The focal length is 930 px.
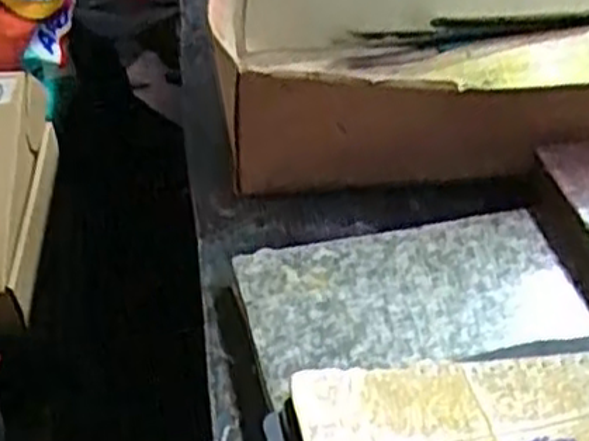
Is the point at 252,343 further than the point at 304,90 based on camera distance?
No

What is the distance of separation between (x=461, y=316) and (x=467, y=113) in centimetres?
11.2

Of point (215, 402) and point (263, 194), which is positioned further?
point (263, 194)

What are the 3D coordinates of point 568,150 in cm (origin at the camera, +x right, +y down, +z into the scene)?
(14.1, -3.5, 48.7)

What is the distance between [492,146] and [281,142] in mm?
113

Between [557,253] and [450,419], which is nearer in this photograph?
[450,419]

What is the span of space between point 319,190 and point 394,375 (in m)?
0.17

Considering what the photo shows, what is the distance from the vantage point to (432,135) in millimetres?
497

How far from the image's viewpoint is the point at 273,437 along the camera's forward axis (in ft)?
1.17

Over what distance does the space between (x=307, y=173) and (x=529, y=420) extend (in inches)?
8.02

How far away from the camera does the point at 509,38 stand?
583 mm

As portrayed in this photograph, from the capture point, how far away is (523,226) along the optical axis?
18.89 inches

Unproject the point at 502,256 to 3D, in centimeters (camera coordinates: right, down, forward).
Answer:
(10.3, 1.8, 46.4)

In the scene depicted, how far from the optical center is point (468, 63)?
582mm

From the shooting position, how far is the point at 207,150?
537 millimetres

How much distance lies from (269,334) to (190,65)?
0.28m

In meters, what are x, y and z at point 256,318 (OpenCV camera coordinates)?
(-0.018, 0.046, 0.431)

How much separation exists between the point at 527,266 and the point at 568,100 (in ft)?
0.29

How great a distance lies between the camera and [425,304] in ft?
1.43

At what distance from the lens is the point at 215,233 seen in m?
0.50

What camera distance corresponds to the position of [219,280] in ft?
1.56

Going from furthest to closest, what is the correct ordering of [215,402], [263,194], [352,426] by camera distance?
[263,194]
[215,402]
[352,426]

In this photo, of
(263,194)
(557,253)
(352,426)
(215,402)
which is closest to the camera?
(352,426)
